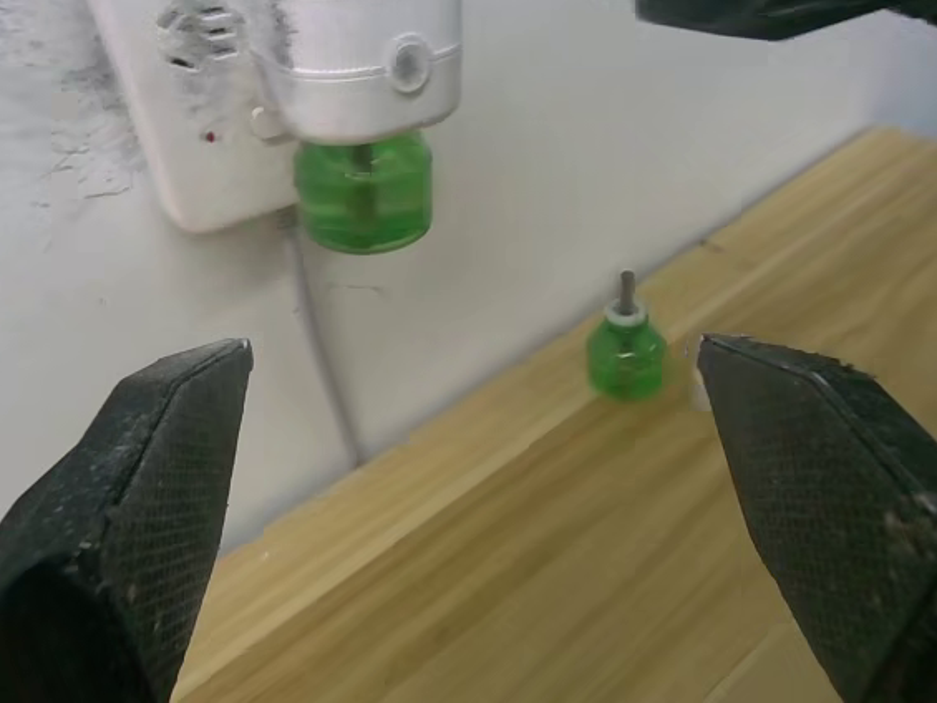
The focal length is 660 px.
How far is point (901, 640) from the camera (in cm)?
6.2
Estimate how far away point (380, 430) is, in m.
0.37
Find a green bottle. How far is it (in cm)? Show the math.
Location: (365, 193)
Opposite edges: (301, 204), (431, 188)
Span in the image = √((431 − 301)² + (204 − 188)²) = 131 px
True span ≈ 4.0 cm
Depth = focal length × true span ÷ span in the image = 660 × 4.0 ÷ 131 = 20.2 cm
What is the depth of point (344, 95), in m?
0.17
